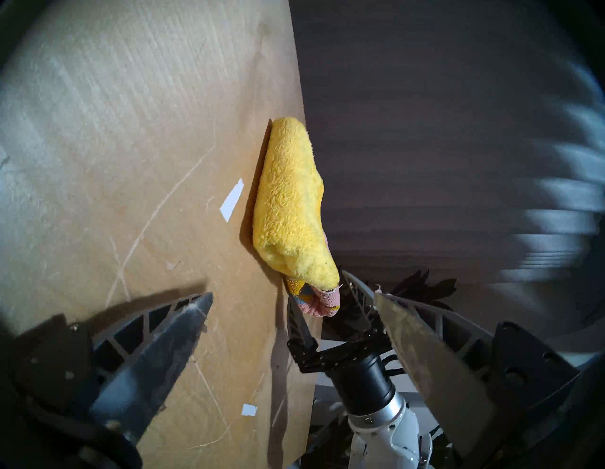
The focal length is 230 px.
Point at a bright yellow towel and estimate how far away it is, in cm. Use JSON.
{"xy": [288, 240], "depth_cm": 20.3}
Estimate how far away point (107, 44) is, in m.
0.07
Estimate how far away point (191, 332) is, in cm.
9.2
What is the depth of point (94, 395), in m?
0.04
